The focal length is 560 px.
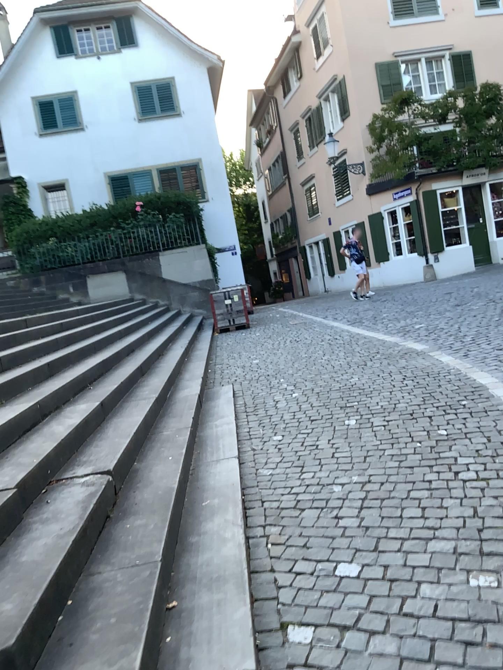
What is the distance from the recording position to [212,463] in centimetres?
366

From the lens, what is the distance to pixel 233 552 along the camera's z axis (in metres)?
2.50

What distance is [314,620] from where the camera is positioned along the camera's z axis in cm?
202

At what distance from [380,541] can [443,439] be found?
4.35ft

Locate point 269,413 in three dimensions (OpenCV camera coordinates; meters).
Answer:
(0.17, 0.74, 4.82)

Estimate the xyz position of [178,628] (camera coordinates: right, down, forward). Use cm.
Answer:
(-26, 107, 199)

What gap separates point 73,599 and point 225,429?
2.49m

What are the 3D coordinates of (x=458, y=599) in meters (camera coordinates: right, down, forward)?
(0.75, 0.98, 2.01)

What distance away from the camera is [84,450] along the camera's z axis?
340 cm

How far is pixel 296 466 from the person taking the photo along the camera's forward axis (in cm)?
357

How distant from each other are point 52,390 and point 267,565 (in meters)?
2.50

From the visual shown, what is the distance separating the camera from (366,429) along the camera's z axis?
406 centimetres

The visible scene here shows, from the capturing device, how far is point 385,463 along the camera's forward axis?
11.1ft

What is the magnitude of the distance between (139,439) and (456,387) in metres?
2.71

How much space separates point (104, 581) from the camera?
2082 mm

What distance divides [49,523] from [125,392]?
2611mm

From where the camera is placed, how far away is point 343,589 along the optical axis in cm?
218

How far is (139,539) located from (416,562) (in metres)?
1.17
